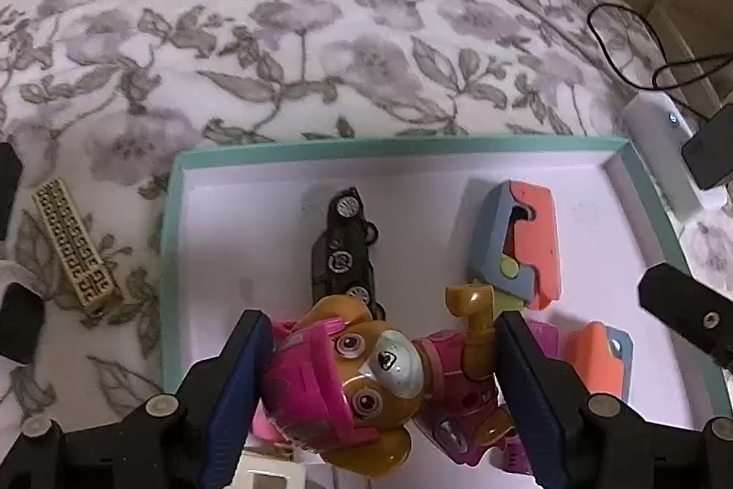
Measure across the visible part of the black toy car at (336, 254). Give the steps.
True size ≈ 2.7 cm
Edges: (310, 256), (369, 252)
Apparent size = √((369 - 310)² + (256 - 252)²) = 59 px
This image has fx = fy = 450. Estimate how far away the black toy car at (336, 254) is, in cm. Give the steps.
Depth = focal length · true size / apparent size = 450 · 2.7 / 59 = 20.6 cm
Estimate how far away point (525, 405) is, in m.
0.085
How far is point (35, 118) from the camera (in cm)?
22.8
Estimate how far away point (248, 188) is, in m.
0.233
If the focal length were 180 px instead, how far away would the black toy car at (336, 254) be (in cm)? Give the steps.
Depth = focal length · true size / apparent size = 180 · 2.7 / 59 = 8.2 cm
